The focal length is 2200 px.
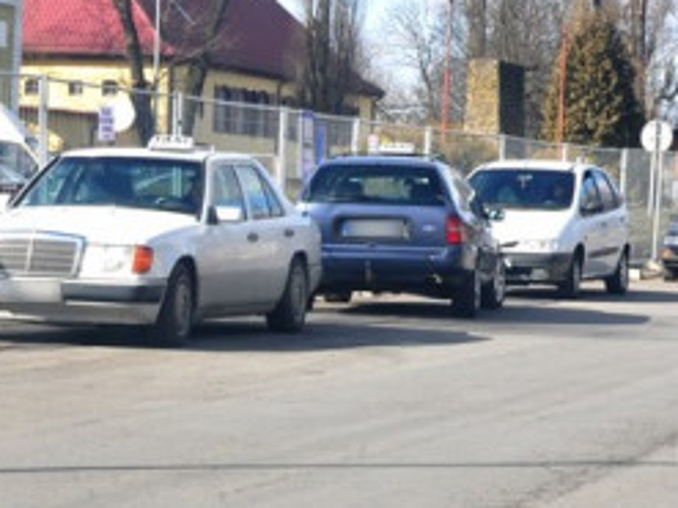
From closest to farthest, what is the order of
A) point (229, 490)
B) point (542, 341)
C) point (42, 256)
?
point (229, 490) → point (42, 256) → point (542, 341)

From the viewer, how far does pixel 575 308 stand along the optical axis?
26.6 meters

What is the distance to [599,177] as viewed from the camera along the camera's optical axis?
30.7 meters

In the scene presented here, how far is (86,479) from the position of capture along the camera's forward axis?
1005 centimetres

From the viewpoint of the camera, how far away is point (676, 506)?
395 inches

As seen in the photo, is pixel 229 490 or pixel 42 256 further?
pixel 42 256

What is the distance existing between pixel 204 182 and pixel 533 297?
11559 mm

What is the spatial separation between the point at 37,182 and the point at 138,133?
1167 cm

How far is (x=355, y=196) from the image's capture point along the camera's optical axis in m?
23.6

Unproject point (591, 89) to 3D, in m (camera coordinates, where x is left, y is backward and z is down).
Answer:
(-7.56, -66.85, -4.96)

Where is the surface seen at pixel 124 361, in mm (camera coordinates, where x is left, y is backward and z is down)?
(1594, -16385, 801)

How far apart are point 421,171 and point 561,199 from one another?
5.93m

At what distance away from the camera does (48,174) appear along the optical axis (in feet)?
60.2

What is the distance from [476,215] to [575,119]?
43.4 meters

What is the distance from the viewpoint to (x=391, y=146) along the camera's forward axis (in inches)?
1210

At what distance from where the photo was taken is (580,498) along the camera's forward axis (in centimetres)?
1014

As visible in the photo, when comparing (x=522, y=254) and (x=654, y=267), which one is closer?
(x=522, y=254)

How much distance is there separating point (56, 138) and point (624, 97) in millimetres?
38936

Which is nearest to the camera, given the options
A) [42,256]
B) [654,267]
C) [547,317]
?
[42,256]

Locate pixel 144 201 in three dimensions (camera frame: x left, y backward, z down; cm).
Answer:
(160, -1802, -43)

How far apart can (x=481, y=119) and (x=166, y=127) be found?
2414 cm

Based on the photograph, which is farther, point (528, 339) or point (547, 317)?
point (547, 317)

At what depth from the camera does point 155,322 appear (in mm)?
17266
